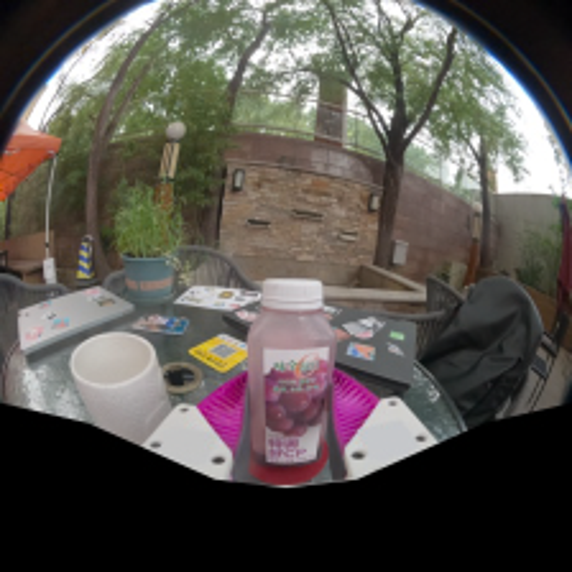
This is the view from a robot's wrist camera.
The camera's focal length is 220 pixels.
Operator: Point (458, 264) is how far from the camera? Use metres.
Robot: roughly 4.091 metres
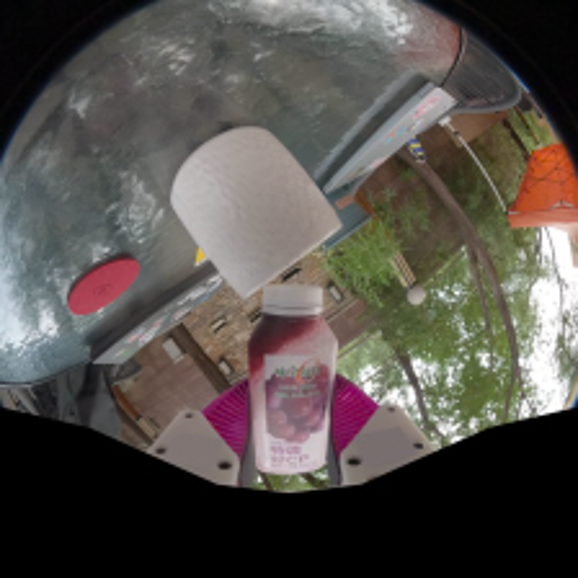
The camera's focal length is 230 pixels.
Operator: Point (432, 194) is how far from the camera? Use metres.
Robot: roughly 2.594 metres
